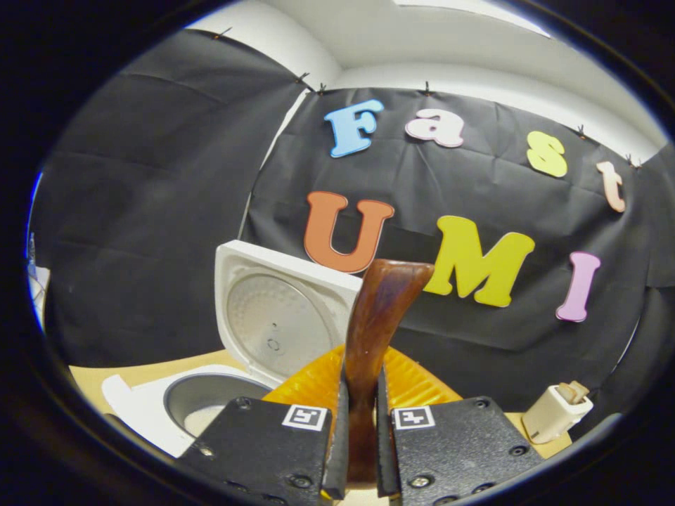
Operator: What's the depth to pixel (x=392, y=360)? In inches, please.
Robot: 4.2 inches
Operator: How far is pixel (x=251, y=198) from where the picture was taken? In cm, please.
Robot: 91.6 centimetres
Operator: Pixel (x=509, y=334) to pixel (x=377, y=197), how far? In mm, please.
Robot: 732 millimetres
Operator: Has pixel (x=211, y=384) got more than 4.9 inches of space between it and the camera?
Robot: yes
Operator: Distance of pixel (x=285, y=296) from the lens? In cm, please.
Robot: 25.9 centimetres
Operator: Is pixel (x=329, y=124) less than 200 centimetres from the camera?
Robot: yes
